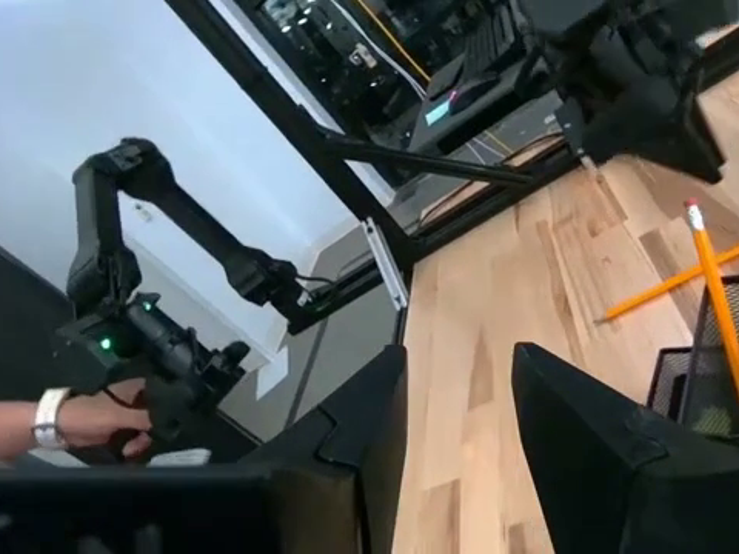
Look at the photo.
Query: Which of the spot at (376, 59) and the spot at (544, 256) is the camera farther from? Answer in JSON.
Result: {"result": "spot at (376, 59)"}
Query: Say the depth of the spot at (510, 28). Use m. Roughly is fine. Answer in JSON.
Result: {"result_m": 1.1}
Query: I need the actual distance from the spot at (254, 196) to the spot at (376, 59), not the on-screen one. Use m. Roughly is fine. Answer in JSON.
Result: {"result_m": 1.3}
Query: The spot at (254, 196) nearer to the lens than the spot at (260, 419)? Answer in JSON.
Result: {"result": false}
Query: The spot at (33, 327) — depth (m)? Roughly is fine. Answer in JSON.
Result: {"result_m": 2.0}
Query: Estimate the camera's range to the spot at (307, 396). Use m. Roughly is fine. Answer in JSON.
Result: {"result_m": 2.7}
